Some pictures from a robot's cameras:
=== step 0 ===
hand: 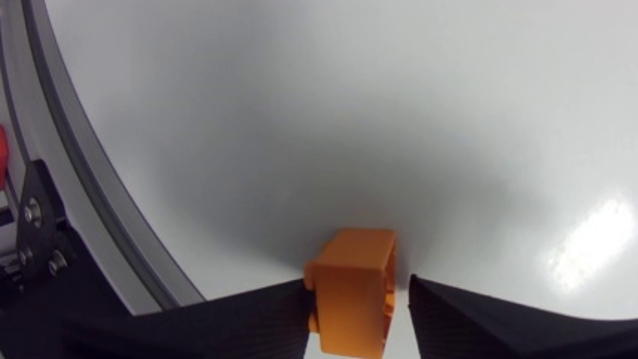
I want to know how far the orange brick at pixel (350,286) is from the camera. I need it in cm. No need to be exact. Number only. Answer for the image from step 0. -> 9
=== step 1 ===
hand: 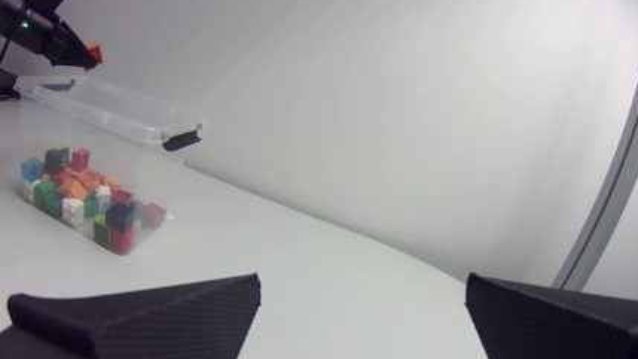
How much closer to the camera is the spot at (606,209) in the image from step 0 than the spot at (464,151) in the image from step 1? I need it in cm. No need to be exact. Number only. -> 65
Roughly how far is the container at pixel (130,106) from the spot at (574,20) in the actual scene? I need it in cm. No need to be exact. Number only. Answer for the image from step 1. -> 102
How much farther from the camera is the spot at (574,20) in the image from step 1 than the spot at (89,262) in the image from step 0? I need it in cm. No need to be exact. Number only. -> 51
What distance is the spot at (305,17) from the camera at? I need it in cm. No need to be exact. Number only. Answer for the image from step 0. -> 11
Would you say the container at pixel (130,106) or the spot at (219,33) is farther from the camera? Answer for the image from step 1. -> spot at (219,33)
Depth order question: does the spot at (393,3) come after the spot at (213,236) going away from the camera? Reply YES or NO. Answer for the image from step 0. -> NO
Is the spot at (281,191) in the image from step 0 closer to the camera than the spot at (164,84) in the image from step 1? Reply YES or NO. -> YES
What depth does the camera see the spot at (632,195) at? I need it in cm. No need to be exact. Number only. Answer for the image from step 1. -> 69
